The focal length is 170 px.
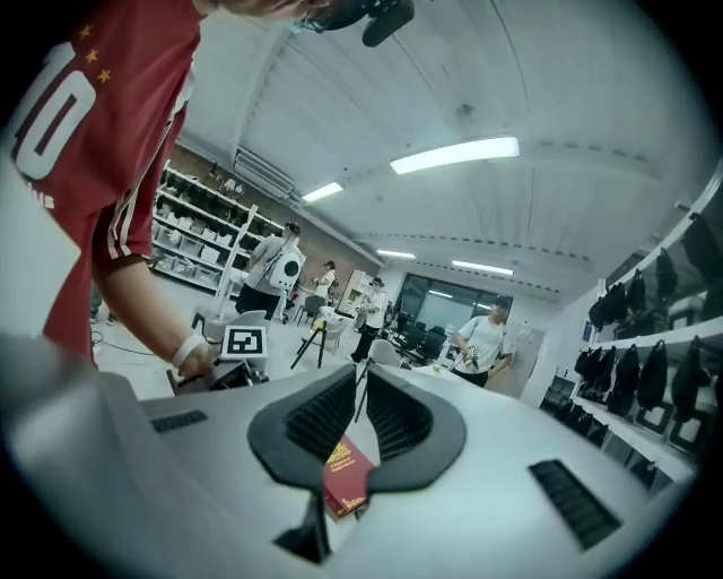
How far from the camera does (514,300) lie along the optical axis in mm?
3444

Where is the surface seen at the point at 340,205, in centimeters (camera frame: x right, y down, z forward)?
(-45.4, -179.8, 368.6)

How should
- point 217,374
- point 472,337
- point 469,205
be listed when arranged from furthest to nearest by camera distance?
point 469,205
point 472,337
point 217,374

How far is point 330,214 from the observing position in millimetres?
4394

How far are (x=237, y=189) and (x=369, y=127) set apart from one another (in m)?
2.866

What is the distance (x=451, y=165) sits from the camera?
1.592 metres

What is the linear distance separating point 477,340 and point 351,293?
13.988 feet

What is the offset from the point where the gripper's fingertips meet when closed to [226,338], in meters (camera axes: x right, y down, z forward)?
(-0.191, 0.028, 0.101)

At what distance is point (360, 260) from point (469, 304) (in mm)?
3597

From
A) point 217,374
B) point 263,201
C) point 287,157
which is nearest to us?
point 217,374

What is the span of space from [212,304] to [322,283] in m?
2.243

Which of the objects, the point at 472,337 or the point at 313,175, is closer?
the point at 472,337

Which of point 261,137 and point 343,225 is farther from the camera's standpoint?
point 343,225

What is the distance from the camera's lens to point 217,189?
8.372 feet

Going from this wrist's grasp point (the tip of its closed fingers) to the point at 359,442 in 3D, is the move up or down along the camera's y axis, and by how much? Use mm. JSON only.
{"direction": "down", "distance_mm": 1348}

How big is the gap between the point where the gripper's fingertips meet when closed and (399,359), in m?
1.936

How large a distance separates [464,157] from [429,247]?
2.534 meters

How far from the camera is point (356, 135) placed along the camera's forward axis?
1.689m

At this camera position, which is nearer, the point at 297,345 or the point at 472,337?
the point at 472,337

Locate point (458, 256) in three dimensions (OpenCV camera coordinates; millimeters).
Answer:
(2283, -646, 3643)

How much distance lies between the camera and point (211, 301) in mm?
2611

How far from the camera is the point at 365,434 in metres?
1.288

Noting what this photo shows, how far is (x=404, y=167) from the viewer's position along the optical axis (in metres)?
1.521

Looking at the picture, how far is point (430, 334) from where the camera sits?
4.089 metres

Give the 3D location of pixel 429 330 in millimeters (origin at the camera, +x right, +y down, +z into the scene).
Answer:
(1807, 1224, 4170)

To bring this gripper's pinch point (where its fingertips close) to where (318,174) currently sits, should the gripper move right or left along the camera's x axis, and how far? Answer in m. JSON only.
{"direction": "left", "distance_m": 0.777}

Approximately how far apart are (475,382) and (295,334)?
2.938 meters
